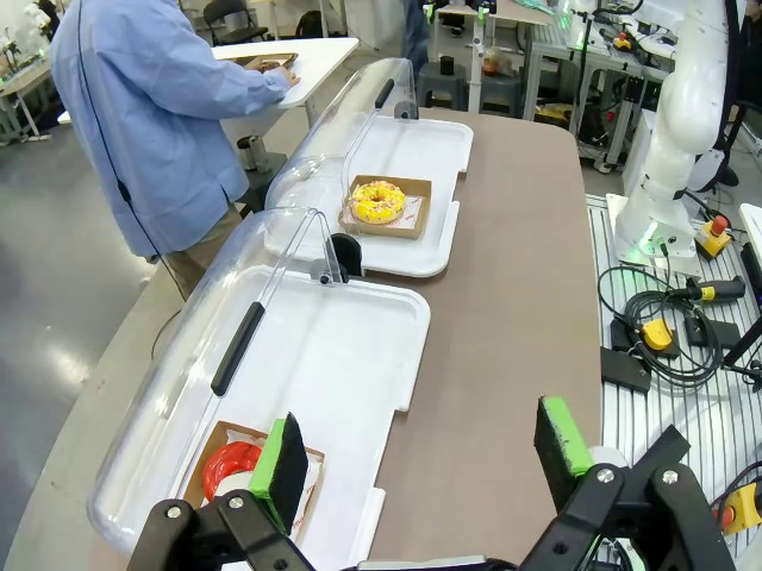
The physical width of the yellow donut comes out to 90mm.
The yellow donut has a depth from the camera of 726mm.
